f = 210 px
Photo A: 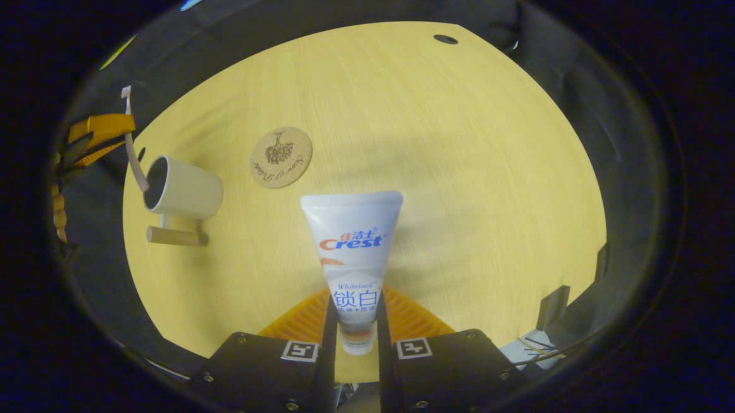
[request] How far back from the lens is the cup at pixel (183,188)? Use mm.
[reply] 170mm from the camera.
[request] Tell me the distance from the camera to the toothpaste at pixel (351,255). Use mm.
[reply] Roughly 84mm.
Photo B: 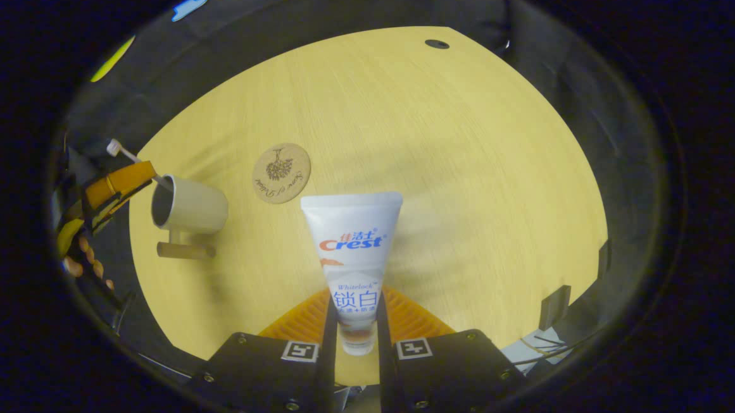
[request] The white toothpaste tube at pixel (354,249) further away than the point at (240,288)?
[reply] no
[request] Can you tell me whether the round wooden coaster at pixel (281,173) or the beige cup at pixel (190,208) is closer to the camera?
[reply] The beige cup sits closer.
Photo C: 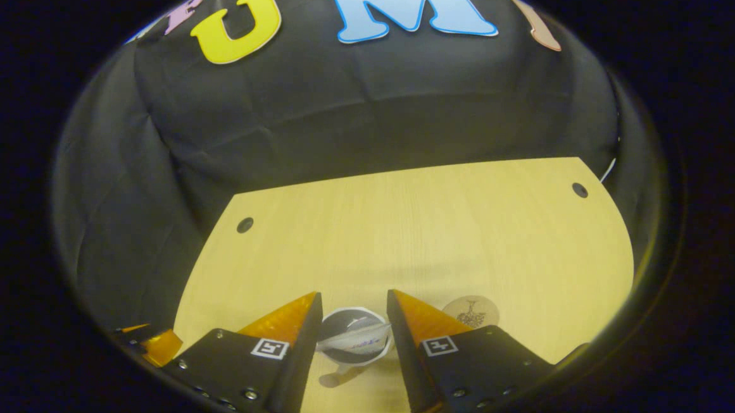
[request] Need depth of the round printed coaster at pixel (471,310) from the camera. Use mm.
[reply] Roughly 216mm from the viewpoint.
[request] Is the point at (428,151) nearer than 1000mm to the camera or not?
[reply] yes
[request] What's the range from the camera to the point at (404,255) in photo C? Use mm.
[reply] The depth is 311mm.
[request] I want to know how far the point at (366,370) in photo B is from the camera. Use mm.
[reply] It's roughly 195mm from the lens.
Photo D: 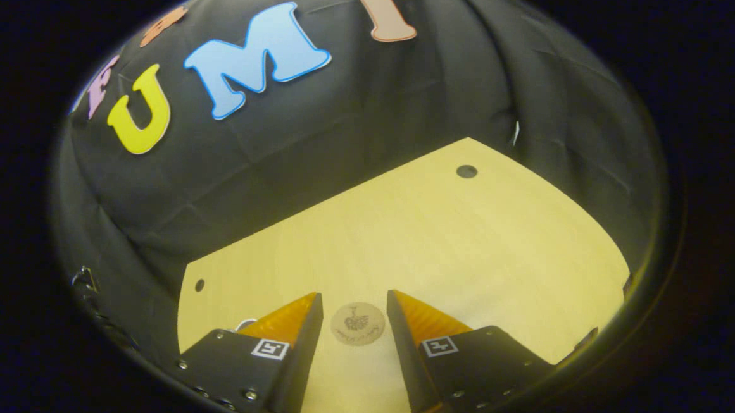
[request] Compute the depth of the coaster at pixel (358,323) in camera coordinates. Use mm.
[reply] About 271mm.
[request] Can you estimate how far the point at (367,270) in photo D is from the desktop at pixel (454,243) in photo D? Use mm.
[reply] That's roughly 164mm.
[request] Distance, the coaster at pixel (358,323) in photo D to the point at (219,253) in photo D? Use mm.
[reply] Best guess: 529mm.
